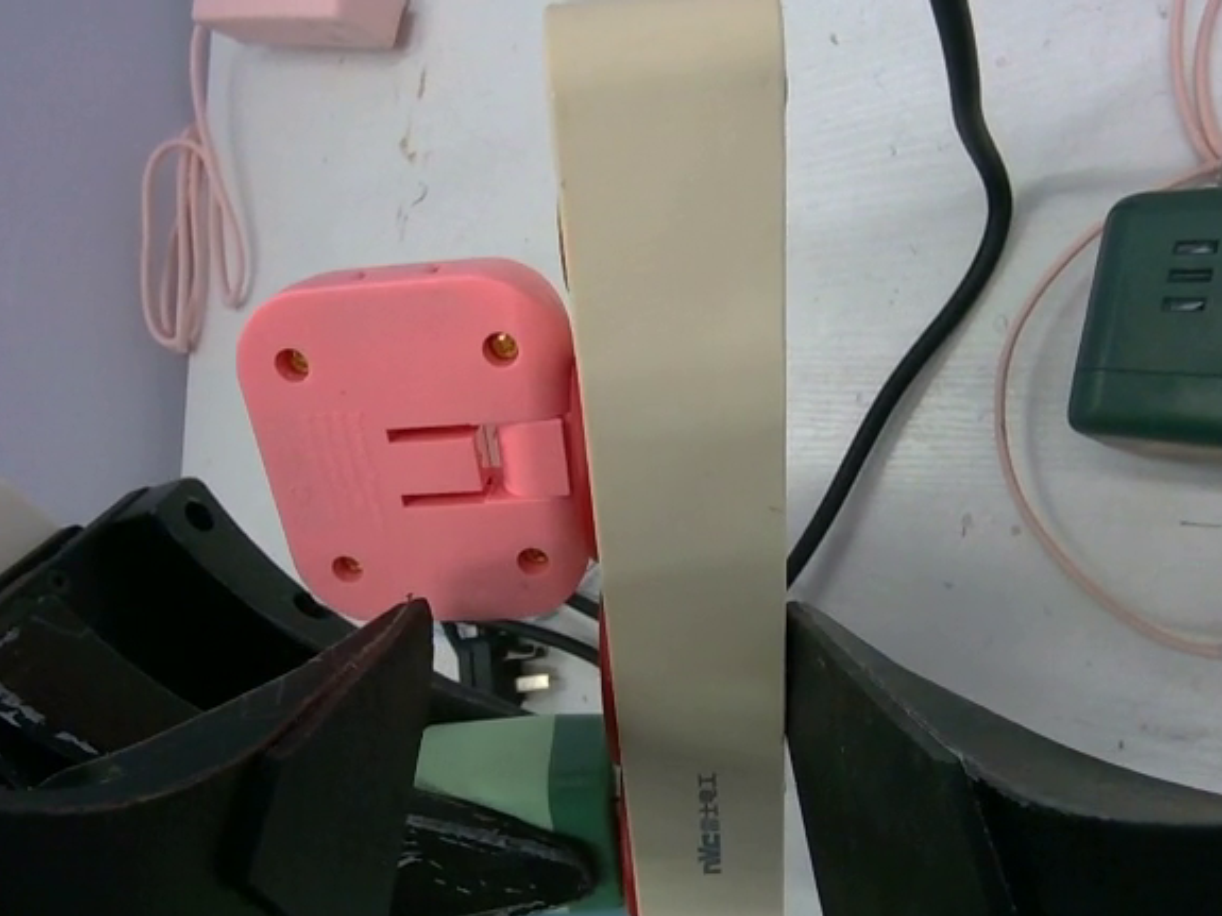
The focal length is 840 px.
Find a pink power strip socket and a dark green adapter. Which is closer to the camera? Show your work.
Pink power strip socket: at (411, 392), depth ≈ 13.9 cm
Dark green adapter: at (1176, 349), depth ≈ 18.4 cm
Compare the depths: 13.9 < 18.4
Closer to the camera: pink power strip socket
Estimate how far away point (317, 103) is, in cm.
55.9
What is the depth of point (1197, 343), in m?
0.181
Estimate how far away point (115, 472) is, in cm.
68.7
